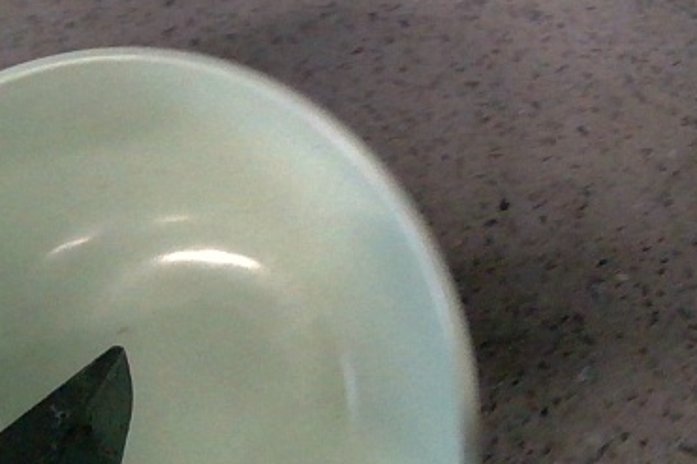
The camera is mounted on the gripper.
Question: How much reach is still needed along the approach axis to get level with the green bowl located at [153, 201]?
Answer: 5.4 centimetres

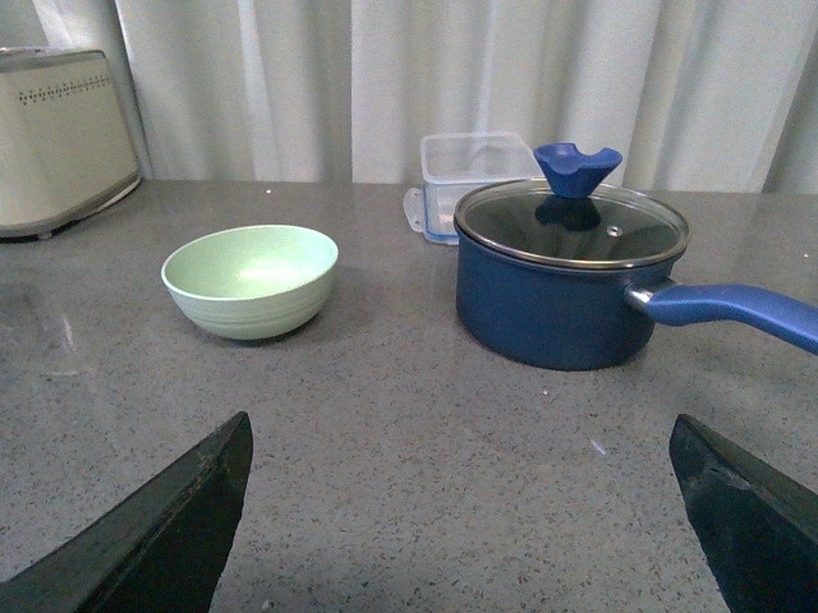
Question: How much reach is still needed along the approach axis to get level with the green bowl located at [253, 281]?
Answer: 32.6 centimetres

